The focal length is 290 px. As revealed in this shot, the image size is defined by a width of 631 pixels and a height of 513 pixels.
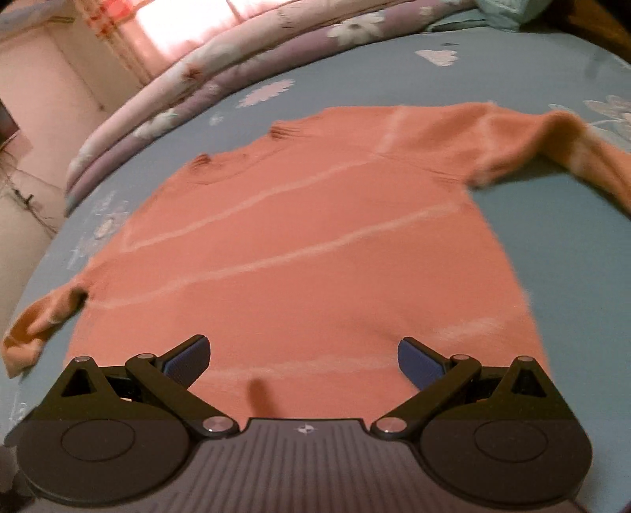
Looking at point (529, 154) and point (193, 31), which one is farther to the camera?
point (193, 31)

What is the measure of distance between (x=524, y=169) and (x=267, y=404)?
0.823 feet

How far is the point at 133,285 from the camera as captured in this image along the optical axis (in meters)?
0.30

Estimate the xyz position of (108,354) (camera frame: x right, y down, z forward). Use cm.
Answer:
(-20.3, 8.6, 24.5)

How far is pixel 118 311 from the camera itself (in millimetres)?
282

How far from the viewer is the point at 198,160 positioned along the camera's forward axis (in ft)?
1.36

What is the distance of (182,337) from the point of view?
0.21 metres

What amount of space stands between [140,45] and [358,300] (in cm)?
265.3

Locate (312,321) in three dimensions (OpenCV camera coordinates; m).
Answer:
(0.004, 0.030, 0.177)

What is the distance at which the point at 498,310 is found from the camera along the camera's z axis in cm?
12.5

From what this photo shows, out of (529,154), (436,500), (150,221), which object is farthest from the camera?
(150,221)

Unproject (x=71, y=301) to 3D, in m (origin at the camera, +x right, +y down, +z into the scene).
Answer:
(-0.356, 0.045, 0.342)

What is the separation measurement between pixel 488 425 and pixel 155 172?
686mm

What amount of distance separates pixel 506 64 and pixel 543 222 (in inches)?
14.60

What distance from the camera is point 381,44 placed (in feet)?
1.82

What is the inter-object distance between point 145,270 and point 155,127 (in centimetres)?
77.0

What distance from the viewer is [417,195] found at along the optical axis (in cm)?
19.8

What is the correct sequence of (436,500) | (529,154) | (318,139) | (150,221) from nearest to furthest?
(436,500), (529,154), (318,139), (150,221)

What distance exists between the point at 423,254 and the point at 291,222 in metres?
0.11

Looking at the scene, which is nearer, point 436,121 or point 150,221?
point 436,121

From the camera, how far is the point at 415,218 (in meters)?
0.19

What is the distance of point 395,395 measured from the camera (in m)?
0.13

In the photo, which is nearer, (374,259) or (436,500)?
(436,500)
